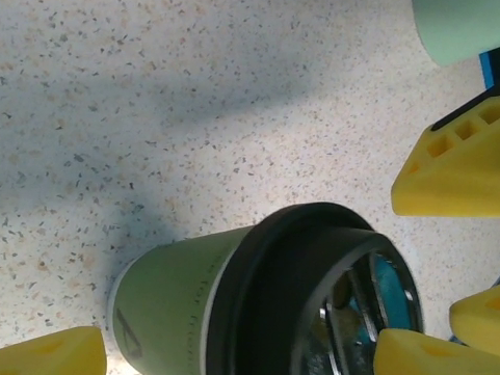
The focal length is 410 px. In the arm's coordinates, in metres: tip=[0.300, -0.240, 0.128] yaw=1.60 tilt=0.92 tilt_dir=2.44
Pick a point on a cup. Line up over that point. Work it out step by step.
Cup: pixel (182, 315)
Spot straight below the gripper: (212, 342)
Offset right in the picture ≈ 0.008 m, after correcting for the viewing angle (in raw pixels, the point is left of the landing spot)
Offset up in the picture ≈ 0.004 m
Picture right, in the arm's axes = (cos(yaw), sin(yaw)) = (cos(1.60), sin(1.60)) = (-0.029, 1.000)
Picture up, in the arm's axes = (-sin(yaw), cos(yaw)) = (-1.000, -0.029)
Move = offset right × picture right + offset up × picture up = 0.008 × (-0.029, 1.000) + 0.004 × (-1.000, -0.029) = (-0.004, 0.008) m
New position = tip + move = (0.300, -0.240) + (-0.004, 0.008) = (0.296, -0.232) m
Length of the move = √((-0.004)² + 0.008²) = 0.009 m
Lined up to begin with (within 0.02 m)? 0.009 < 0.02, so yes
